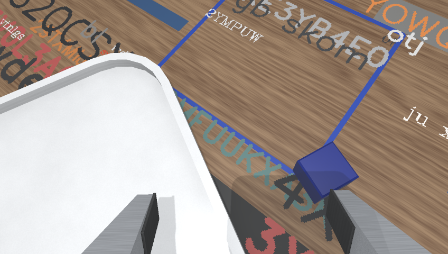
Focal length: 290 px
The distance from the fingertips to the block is 1.9 inches.
